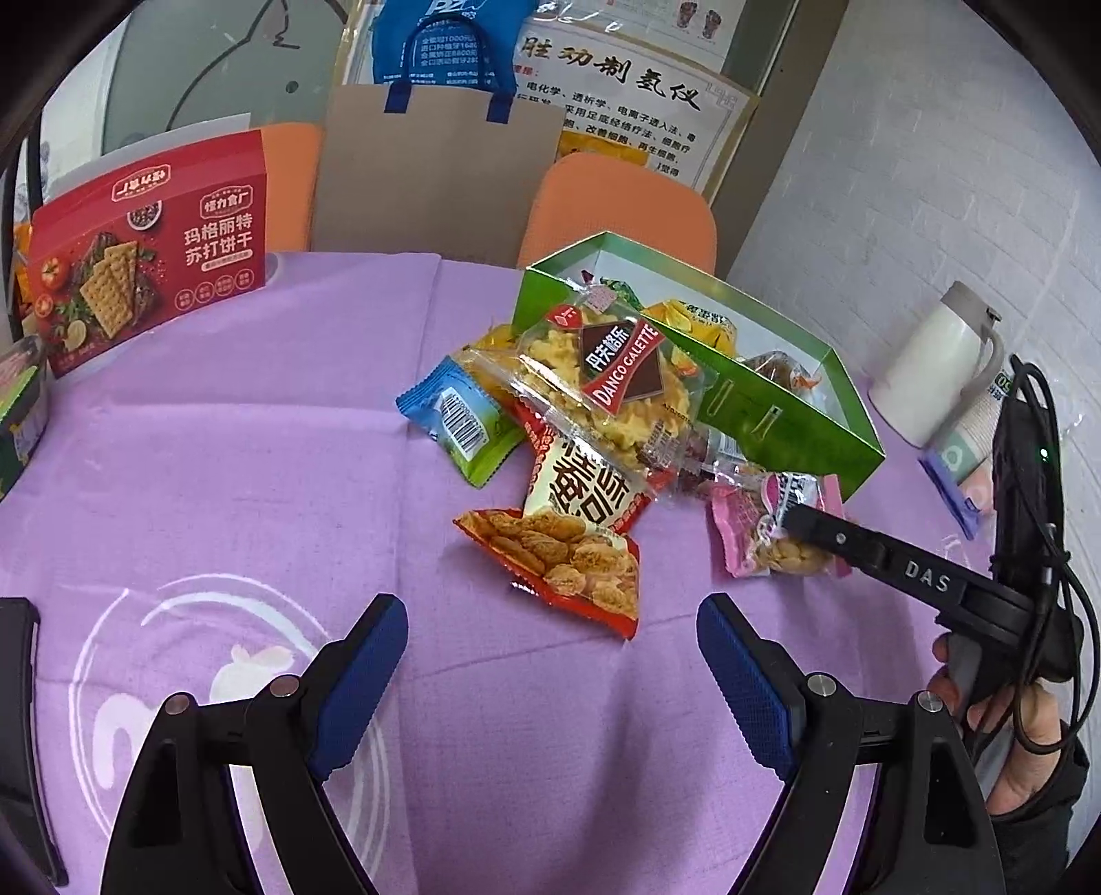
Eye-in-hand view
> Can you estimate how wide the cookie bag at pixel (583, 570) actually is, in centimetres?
approximately 3.4 cm
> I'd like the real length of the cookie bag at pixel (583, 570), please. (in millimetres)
approximately 78 mm
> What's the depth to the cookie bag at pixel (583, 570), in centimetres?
approximately 16.9 cm
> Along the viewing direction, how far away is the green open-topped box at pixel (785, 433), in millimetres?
approximately 249 mm
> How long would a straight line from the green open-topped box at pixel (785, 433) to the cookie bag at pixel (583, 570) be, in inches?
approximately 6.9 in
